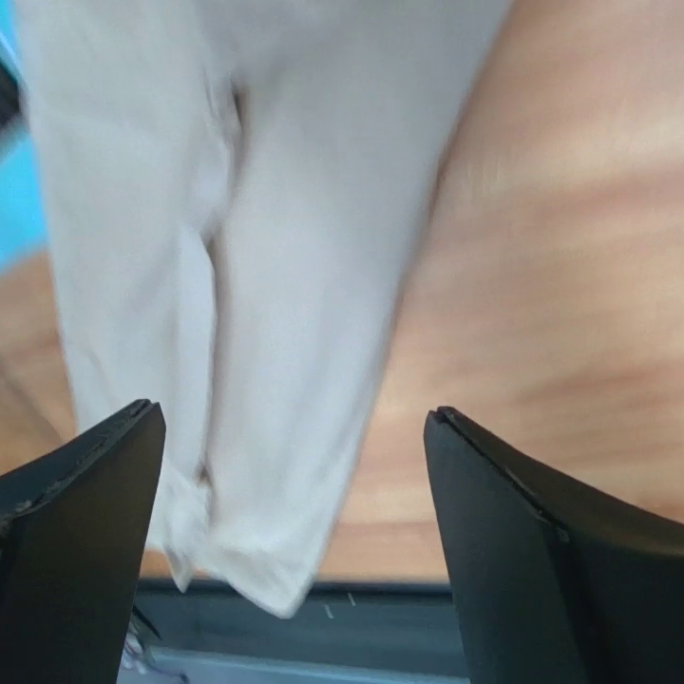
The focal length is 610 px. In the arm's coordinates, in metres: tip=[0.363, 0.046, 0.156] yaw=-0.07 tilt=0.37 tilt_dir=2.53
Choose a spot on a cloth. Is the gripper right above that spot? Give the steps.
Cloth: pixel (236, 212)
Where the gripper would land: (401, 177)
Offset right in the image ≈ -0.076 m
Offset up in the image ≈ -0.028 m
Image right, in the arm's axes = (cos(yaw), sin(yaw)) = (cos(-0.07), sin(-0.07)) = (0.998, -0.070)
Image up, in the arm's axes = (-sin(yaw), cos(yaw)) = (0.070, 0.998)
Move = offset right · image right + offset up · image up = -0.076 · (0.998, -0.070) + (-0.028) · (0.070, 0.998) = (-0.078, -0.023) m
New position = tip + move = (0.363, 0.046) + (-0.078, -0.023) = (0.285, 0.023) m
Length of the move = √((-0.078)² + (-0.023)²) = 0.081 m
Lined up (within 0.02 m)? 0.081 ≥ 0.02, so no
